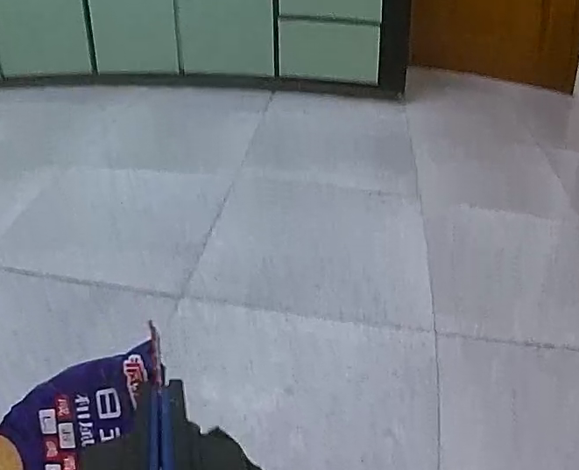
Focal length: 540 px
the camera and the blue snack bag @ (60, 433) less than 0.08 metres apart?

no

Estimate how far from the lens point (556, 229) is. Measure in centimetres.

132 centimetres

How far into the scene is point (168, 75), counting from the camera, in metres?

2.01 metres

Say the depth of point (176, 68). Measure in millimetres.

1989 millimetres

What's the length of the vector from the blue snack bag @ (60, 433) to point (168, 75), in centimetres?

203 centimetres

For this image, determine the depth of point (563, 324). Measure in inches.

40 inches

